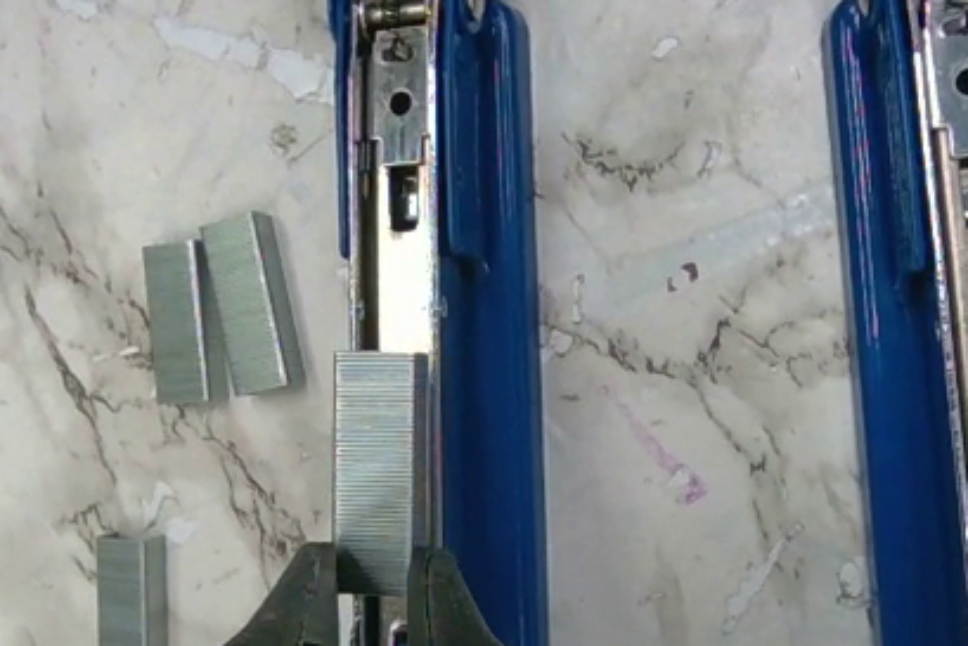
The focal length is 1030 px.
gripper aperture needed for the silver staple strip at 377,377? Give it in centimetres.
1.3cm

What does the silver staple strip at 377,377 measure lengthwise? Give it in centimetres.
3.4cm

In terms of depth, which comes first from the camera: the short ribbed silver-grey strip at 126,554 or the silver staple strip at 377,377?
the silver staple strip

